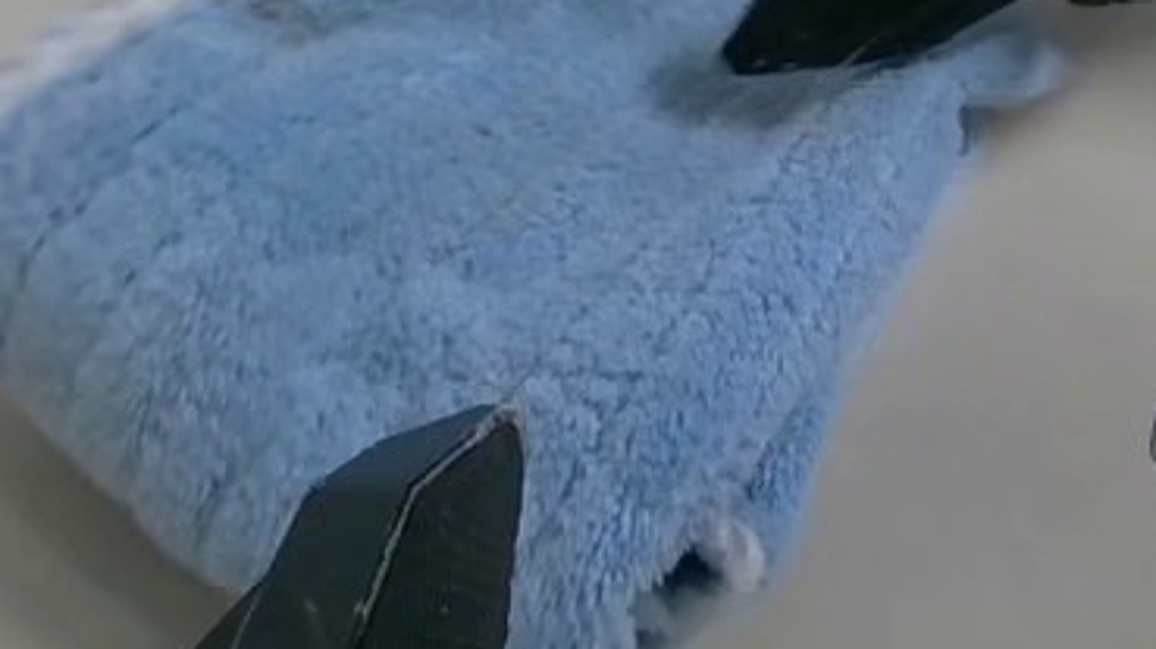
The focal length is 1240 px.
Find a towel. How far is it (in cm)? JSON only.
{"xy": [418, 155], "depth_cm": 17.4}
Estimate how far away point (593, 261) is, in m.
0.169
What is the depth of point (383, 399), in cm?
14.7
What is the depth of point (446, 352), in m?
0.153
